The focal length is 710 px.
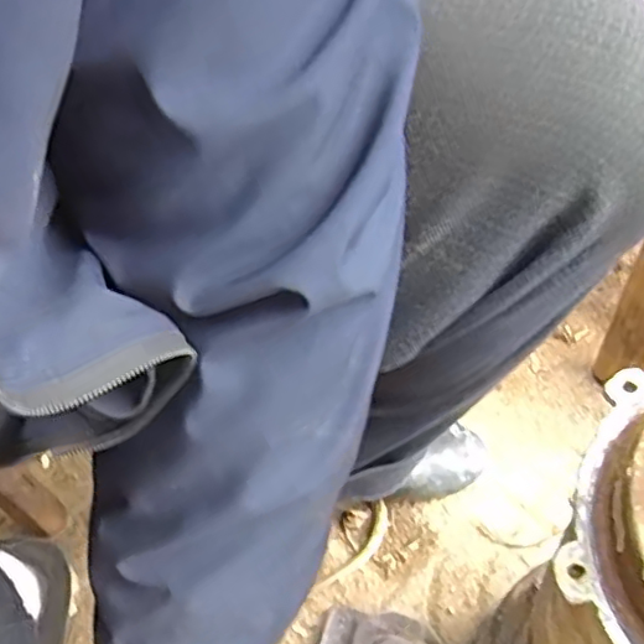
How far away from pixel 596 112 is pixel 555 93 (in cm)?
1.6

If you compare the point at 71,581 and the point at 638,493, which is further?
the point at 71,581

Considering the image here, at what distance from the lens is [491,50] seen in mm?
267

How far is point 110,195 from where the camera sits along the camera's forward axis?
0.23m

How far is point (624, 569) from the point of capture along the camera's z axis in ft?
0.77

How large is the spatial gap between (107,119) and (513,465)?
1.807ft

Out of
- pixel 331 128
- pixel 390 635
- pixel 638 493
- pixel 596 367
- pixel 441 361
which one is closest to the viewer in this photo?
pixel 331 128

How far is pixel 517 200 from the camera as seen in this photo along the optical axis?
0.27m

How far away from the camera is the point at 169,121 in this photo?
196 mm

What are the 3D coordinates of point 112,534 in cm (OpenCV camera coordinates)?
(-8.7, 8.9, 30.0)

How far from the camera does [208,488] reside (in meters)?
0.26

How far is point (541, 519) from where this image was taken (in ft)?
2.04

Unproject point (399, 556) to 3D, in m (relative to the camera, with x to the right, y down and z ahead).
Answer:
(0.069, 0.209, 0.617)

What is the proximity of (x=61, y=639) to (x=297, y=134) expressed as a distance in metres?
0.48

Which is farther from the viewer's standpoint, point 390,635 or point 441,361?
point 390,635

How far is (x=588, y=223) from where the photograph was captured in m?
0.27

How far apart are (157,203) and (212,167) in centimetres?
2.6

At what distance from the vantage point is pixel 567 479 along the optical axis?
2.104ft

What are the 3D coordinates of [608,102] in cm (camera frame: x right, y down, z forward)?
(10.2, -7.8, 25.3)

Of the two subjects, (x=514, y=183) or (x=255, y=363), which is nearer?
(x=255, y=363)

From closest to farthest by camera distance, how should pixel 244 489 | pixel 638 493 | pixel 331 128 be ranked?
pixel 331 128 → pixel 638 493 → pixel 244 489

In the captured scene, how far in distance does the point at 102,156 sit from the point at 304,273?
0.214 feet

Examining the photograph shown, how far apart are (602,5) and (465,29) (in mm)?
50
